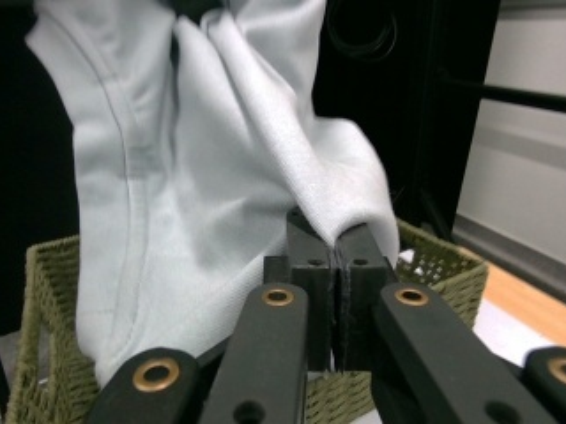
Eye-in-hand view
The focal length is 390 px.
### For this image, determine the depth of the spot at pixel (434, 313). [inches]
2.6 inches.

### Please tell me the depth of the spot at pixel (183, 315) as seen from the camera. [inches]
Around 5.6 inches.

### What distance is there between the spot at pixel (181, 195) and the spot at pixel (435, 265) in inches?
~11.9 inches

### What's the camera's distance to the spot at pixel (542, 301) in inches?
I'd say 18.7 inches.

